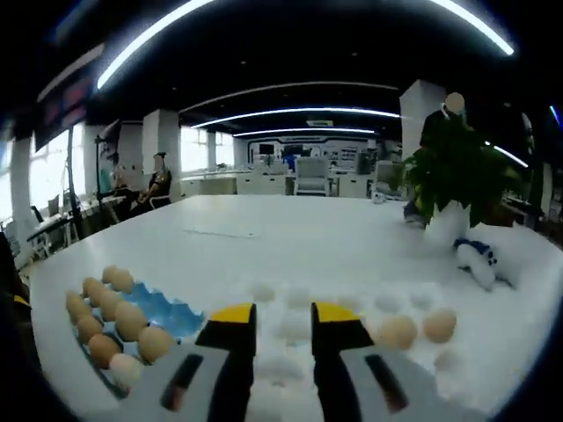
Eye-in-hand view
* **pixel 135,175 depth value:** 12 feet
* **Euclidean the white tray at 290,330–pixel 142,145:** 17 feet
* **pixel 178,163-the white tray at 290,330 closer to camera:** the white tray at 290,330
* **sensor-to-pixel 275,200 distance:** 3 feet
* **relative depth pixel 274,123 wrt pixel 265,322:** 18 feet
